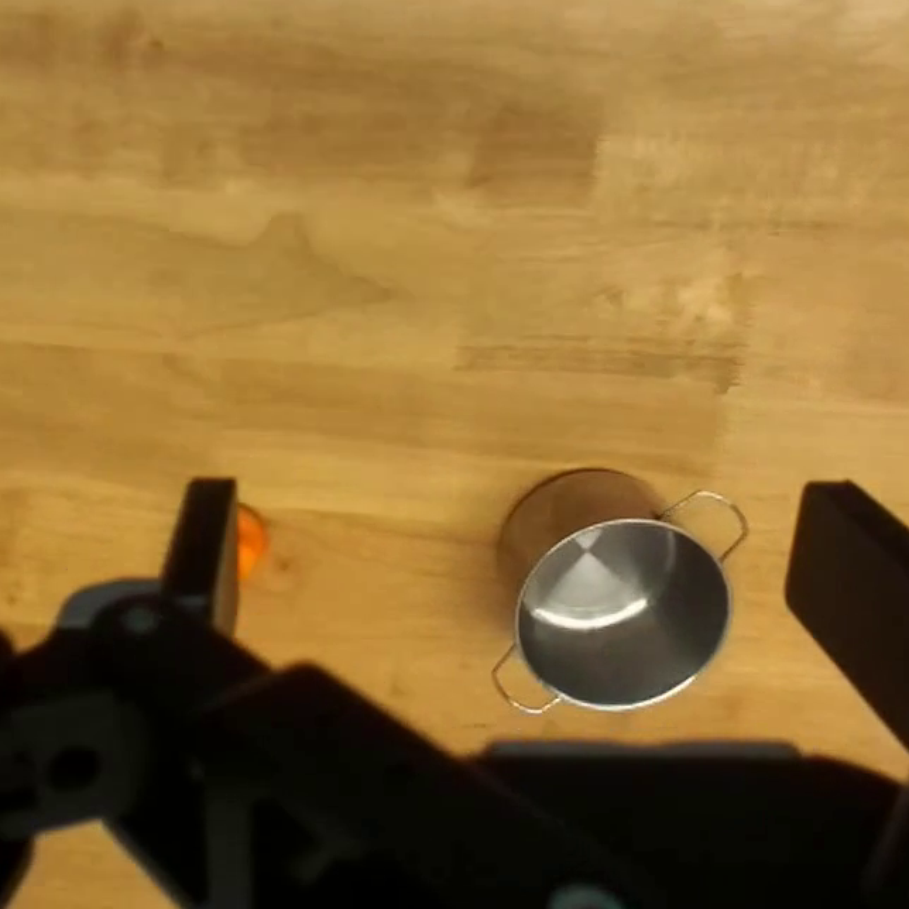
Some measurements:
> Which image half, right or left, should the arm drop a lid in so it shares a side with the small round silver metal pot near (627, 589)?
right
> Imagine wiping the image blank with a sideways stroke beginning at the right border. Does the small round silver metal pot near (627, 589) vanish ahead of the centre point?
yes
